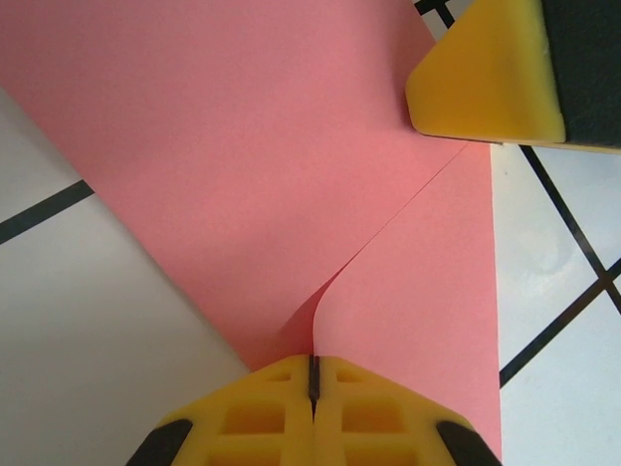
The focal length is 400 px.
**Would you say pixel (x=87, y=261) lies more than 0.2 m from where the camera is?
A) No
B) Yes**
A) No

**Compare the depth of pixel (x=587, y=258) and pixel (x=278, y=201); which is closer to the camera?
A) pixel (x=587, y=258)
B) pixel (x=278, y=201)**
B) pixel (x=278, y=201)

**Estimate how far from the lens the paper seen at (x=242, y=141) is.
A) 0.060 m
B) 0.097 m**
B) 0.097 m

